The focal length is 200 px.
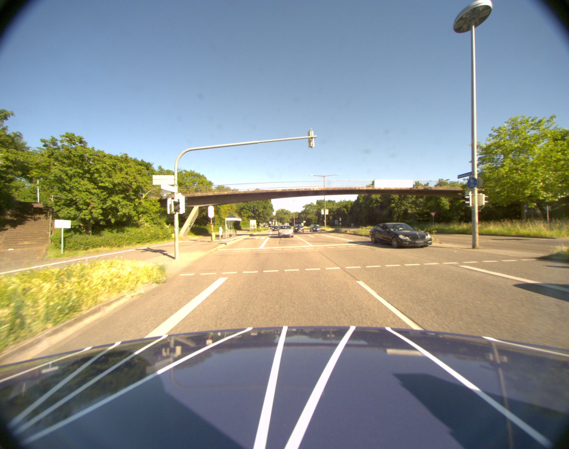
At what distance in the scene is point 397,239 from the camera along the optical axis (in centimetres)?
1169

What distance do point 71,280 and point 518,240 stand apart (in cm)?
2294

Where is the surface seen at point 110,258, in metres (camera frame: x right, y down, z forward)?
(-9.69, 1.77, 11.03)

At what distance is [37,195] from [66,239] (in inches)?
1120

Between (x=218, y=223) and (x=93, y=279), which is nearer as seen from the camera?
(x=93, y=279)

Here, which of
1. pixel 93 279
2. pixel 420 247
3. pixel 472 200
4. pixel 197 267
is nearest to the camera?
pixel 93 279

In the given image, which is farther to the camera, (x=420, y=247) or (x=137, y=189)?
(x=137, y=189)

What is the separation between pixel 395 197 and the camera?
1920 inches

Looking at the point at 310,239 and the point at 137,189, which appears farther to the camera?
the point at 310,239

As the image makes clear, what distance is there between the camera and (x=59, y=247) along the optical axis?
1211 centimetres

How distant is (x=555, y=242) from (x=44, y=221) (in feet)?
124

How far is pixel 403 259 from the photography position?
28.8 feet

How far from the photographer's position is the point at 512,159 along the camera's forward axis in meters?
17.8

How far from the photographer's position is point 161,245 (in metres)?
18.3

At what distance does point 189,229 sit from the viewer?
2648 centimetres

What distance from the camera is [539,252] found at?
358 inches

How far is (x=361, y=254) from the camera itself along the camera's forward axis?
10.5 metres

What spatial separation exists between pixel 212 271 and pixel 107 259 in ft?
24.1

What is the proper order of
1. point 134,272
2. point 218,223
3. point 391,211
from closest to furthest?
point 134,272 → point 218,223 → point 391,211

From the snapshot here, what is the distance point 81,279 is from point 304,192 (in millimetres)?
23757

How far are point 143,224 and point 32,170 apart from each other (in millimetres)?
8560

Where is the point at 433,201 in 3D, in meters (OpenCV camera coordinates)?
(27.62, -4.77, 37.39)

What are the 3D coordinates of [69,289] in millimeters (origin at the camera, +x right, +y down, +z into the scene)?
(-3972, 1153, 3666)
